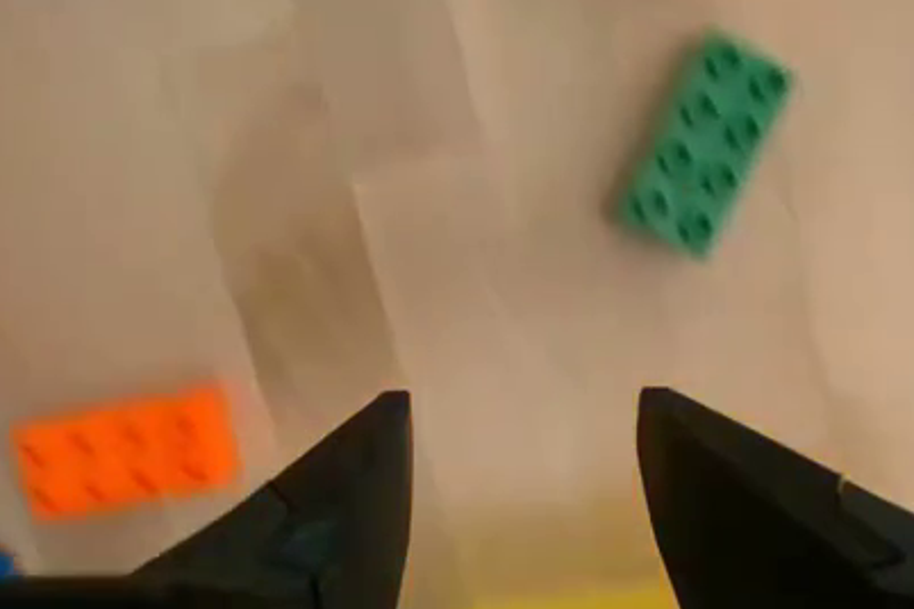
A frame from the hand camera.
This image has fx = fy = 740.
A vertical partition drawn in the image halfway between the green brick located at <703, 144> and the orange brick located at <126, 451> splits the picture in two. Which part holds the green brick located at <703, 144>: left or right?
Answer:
right
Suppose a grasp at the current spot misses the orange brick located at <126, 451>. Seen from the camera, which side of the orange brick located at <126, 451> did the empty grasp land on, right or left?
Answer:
right
